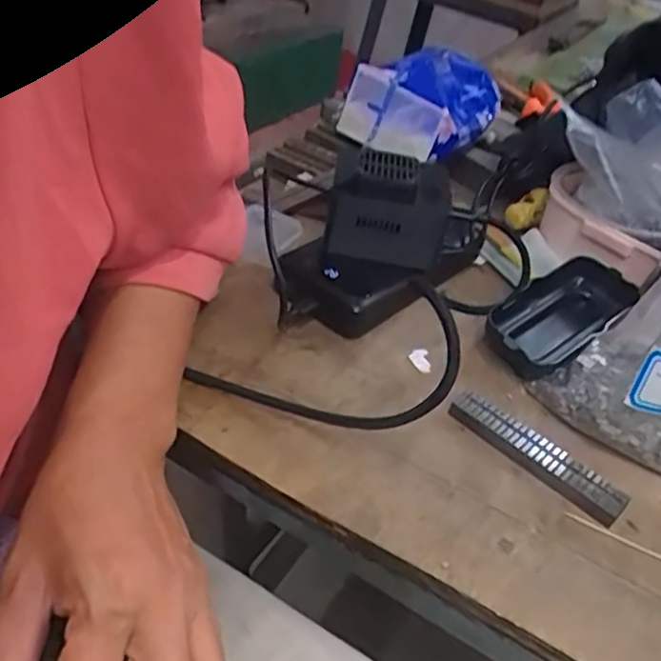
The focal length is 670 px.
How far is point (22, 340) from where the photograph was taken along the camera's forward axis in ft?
0.752

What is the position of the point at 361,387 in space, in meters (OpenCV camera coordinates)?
(0.018, 0.032, 0.381)

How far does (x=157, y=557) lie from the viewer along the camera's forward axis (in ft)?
0.805

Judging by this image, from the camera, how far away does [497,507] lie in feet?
1.085

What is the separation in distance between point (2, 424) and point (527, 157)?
455 mm

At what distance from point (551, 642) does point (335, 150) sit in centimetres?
40.2

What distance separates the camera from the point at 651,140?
45.5 cm

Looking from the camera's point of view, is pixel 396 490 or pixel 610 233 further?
pixel 610 233

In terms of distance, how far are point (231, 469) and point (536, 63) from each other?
2.734ft

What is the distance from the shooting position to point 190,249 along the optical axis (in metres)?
0.336

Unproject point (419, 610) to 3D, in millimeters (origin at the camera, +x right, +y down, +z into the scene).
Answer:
(46, 144, 345)

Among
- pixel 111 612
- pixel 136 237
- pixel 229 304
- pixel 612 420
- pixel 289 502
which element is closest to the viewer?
pixel 111 612

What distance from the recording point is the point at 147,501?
0.879 ft

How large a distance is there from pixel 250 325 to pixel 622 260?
0.247 meters

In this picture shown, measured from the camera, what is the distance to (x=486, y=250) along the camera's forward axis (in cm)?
50.7

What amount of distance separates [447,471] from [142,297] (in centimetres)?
17.4

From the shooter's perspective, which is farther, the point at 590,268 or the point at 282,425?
the point at 590,268

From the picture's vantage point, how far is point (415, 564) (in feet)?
0.986

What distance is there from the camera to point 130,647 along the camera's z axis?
0.763 ft

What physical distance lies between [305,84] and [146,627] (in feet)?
2.181

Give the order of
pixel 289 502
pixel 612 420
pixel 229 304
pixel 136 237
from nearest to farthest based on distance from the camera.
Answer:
pixel 136 237 → pixel 289 502 → pixel 612 420 → pixel 229 304

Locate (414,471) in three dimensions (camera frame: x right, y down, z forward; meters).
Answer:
(0.042, 0.071, 0.337)
